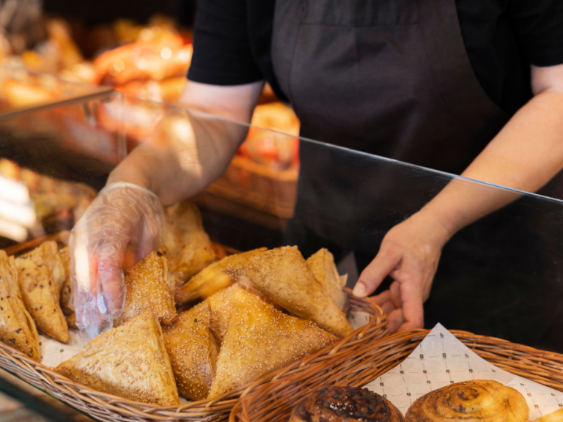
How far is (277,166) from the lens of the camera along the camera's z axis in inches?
37.2

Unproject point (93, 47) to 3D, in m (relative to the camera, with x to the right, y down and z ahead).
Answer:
(-1.24, -1.08, 3.44)

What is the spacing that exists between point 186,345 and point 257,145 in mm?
496

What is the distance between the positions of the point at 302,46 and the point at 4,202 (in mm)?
739

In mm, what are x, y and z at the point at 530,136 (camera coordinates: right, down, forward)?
(516, -154, 1082)

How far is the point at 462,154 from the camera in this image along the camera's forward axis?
131 centimetres

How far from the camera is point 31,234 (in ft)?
3.28

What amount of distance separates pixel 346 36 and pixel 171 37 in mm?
2280

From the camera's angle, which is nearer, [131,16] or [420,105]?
[420,105]

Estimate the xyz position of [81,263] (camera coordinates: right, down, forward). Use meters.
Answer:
(-0.35, 0.09, 0.90)

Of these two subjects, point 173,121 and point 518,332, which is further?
point 173,121

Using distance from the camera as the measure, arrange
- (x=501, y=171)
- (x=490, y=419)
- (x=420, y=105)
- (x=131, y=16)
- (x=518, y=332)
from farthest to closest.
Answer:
(x=131, y=16) > (x=420, y=105) > (x=501, y=171) > (x=518, y=332) > (x=490, y=419)

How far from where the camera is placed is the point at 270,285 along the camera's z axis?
0.81 m

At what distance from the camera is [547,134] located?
1.08 m

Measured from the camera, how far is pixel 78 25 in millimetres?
3383

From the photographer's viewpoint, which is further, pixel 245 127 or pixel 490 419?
pixel 245 127

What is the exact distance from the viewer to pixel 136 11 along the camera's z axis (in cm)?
349

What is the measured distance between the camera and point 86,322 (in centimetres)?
86

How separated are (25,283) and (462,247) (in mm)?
746

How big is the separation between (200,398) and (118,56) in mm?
2612

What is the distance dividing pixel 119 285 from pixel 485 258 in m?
0.58

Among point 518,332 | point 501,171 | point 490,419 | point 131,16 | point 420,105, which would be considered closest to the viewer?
point 490,419

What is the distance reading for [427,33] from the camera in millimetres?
1129
